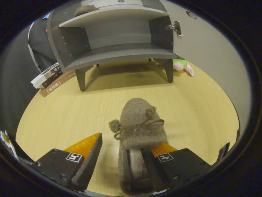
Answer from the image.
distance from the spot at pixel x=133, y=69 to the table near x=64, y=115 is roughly 36.4 cm
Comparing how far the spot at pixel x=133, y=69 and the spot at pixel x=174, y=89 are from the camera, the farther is the spot at pixel x=133, y=69.
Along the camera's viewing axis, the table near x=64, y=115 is 22.6 cm out.
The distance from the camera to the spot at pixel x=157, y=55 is 20.6 cm.
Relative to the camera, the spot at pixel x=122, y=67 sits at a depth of 43.2 cm.
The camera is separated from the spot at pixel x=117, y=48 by 28.6 cm.
